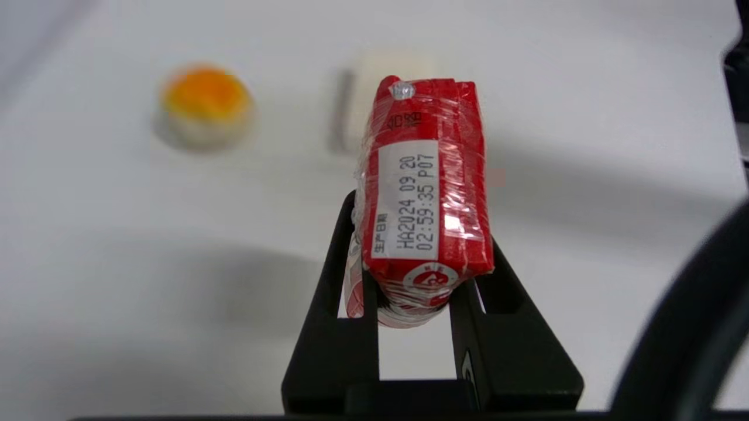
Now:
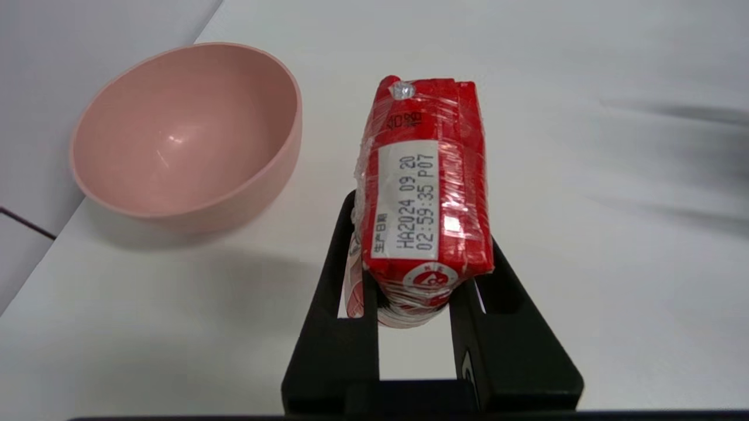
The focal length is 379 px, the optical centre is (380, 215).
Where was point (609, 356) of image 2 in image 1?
[525, 18]
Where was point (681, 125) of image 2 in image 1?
out of view
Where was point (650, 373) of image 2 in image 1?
[549, 25]
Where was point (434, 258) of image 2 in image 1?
moved
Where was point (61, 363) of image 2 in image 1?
[159, 19]
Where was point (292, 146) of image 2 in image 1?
out of view
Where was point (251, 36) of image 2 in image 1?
out of view
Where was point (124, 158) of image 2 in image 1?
out of view
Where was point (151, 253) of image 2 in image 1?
out of view
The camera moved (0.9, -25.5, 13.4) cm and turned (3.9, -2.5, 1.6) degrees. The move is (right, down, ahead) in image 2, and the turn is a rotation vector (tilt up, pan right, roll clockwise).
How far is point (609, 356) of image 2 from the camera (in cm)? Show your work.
Same point in image 1: (525, 18)
Lens distortion: small
Corrected for the turn = (525, 18) rotated by (-3.9, 2.5, -1.6) degrees = (534, 43)
Shift in y = 43 - 356 = -313 px
Pixels from centre = 43 - 215 = -172 px
Depth = (focal length × move down - pixels from centre × move ahead) / shift = (379 × (-25.5) - (-172) × 13.4) / (-313) = (-9664.5 - (-2304.8)) / (-313) = -7359.7 / (-313) = 23.5 cm
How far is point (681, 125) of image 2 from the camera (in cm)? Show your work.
Same point in image 1: out of view, so can't triangulate
Depth ≈ 31.6 cm
